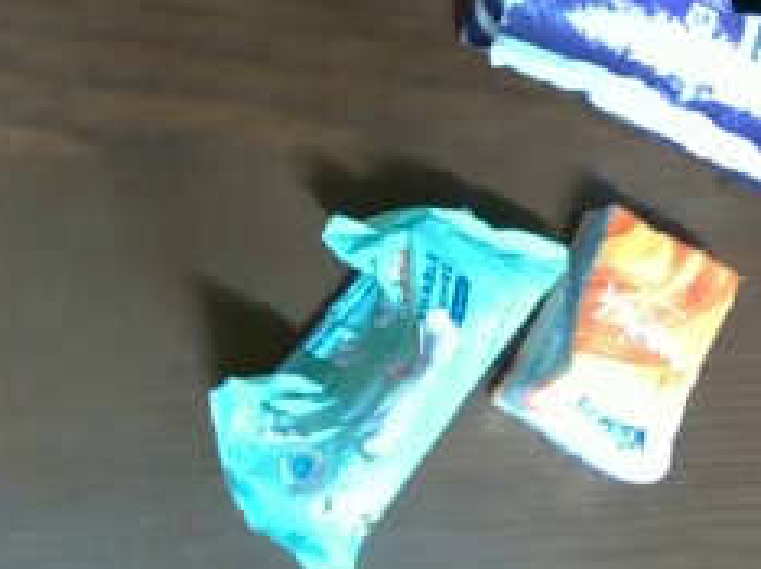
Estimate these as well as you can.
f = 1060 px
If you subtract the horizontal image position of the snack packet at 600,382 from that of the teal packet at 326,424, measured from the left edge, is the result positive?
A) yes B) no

B

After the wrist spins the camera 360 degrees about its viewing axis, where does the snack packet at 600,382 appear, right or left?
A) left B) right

B

